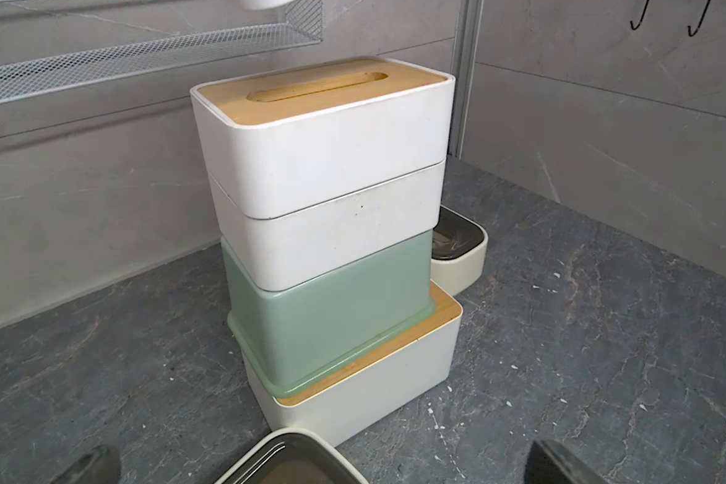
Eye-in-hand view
[request] to avoid bumping into the brown lid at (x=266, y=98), should the gripper go left or right?
[reply] right
[request] Horizontally in the image, which side of the gripper is the top box at (x=307, y=135) on?
[reply] left
[request] Would the gripper's fingertips stop short of the brown lid on a forward move of 0.2m? Return a boolean.
[reply] true
